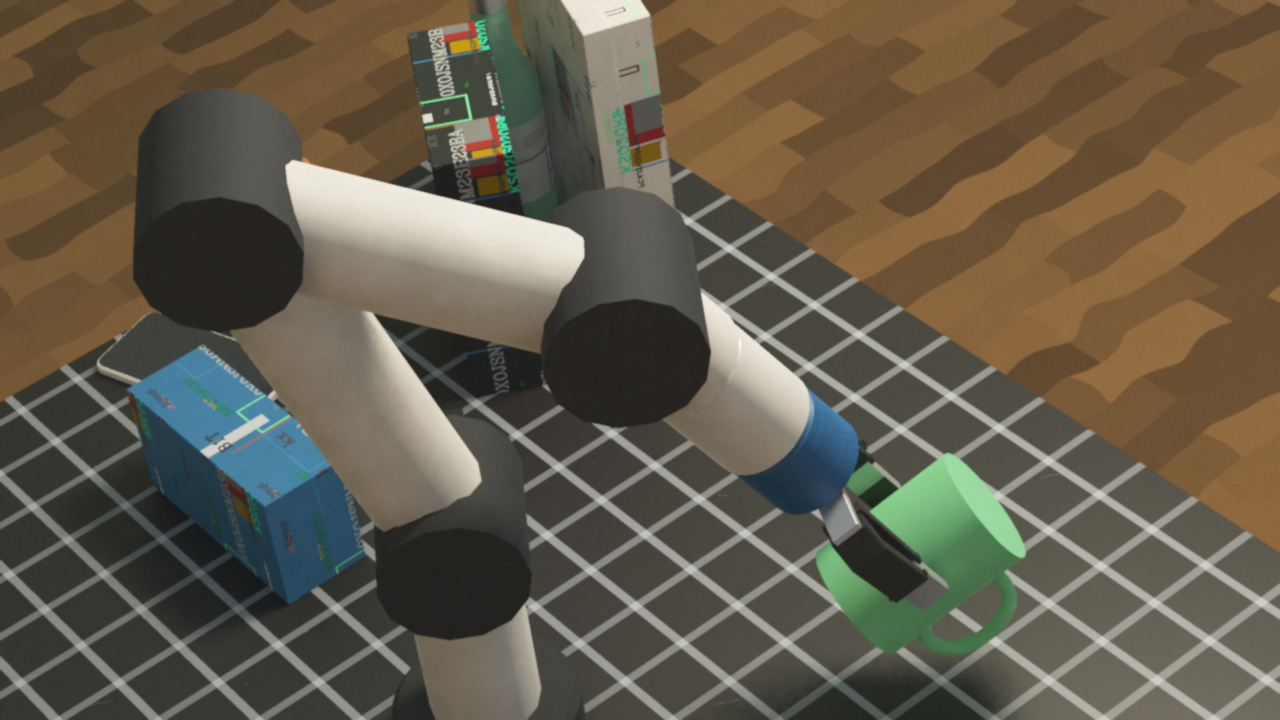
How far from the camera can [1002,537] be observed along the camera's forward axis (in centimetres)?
201.5

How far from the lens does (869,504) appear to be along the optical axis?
6.785 feet

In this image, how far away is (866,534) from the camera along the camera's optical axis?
1.930 m

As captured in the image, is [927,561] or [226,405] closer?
[927,561]

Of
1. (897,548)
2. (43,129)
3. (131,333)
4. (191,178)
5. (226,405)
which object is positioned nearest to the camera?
(191,178)

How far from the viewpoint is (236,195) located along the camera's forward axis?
174.7 centimetres

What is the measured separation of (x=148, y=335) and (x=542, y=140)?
0.348 metres

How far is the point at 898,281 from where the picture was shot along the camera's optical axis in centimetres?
369.0

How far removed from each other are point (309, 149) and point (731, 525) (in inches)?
74.00

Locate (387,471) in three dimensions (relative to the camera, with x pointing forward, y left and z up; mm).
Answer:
(1906, 154, -68)

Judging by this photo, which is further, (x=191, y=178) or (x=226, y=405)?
(x=226, y=405)

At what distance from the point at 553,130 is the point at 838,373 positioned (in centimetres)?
31.0

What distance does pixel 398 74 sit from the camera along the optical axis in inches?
162.30

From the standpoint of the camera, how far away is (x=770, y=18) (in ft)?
13.539

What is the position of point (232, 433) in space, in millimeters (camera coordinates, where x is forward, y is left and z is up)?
(2231, 292, -53)

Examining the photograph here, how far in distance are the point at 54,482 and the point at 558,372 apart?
2.261 feet

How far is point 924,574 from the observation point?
77.34 inches
